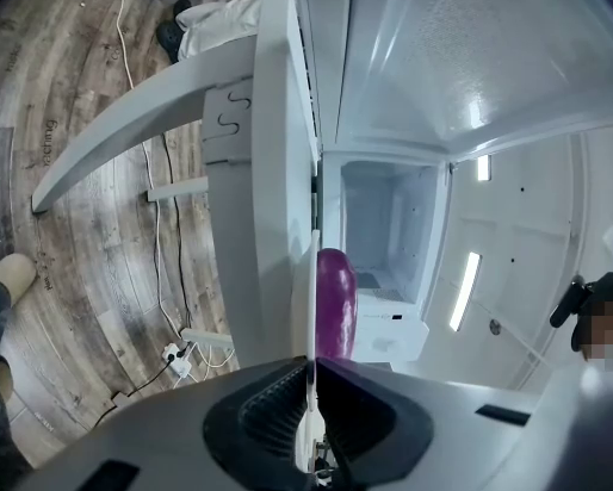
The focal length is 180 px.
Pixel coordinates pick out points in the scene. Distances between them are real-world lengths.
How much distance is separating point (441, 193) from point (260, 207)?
32.4 cm

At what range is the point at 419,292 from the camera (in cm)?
32.2

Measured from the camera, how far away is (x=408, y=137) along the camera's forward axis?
211mm

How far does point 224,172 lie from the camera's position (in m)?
0.127

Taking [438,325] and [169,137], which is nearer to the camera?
[169,137]

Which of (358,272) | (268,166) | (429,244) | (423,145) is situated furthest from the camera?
(358,272)

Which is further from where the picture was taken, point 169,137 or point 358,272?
point 169,137

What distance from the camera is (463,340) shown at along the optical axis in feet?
7.526

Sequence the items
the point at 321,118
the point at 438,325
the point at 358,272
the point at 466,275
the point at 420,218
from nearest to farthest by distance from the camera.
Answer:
the point at 321,118
the point at 420,218
the point at 358,272
the point at 466,275
the point at 438,325

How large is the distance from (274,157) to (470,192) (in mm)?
4164

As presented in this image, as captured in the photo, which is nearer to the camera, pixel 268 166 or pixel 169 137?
pixel 268 166

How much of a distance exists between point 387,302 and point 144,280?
0.926 meters

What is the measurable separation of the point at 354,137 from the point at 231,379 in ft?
0.927

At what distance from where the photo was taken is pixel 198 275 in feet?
3.129

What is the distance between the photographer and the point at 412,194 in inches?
15.51

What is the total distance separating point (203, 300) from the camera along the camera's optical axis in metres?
0.970

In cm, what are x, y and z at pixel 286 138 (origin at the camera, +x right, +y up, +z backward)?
(-1.2, 6.4, -10.0)

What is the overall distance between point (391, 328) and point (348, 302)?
26.3 cm

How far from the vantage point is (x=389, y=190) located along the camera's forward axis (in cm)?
50.3

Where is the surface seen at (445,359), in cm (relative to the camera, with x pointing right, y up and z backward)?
(260.9, -206.8, -242.9)

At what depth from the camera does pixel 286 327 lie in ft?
0.411

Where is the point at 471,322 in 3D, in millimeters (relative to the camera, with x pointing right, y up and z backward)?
(2840, -1246, -2229)

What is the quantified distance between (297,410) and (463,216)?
13.878 ft
